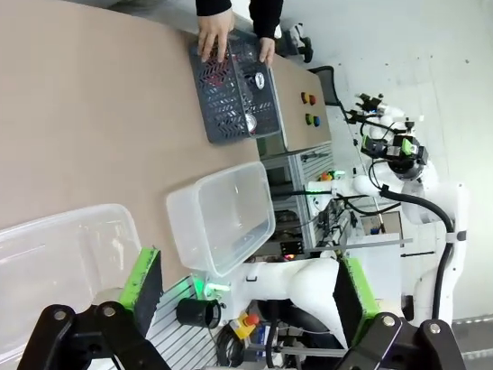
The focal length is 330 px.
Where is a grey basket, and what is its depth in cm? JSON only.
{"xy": [231, 97], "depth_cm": 77.7}
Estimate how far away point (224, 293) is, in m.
0.94
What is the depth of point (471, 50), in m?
2.58
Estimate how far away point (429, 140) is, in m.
3.03
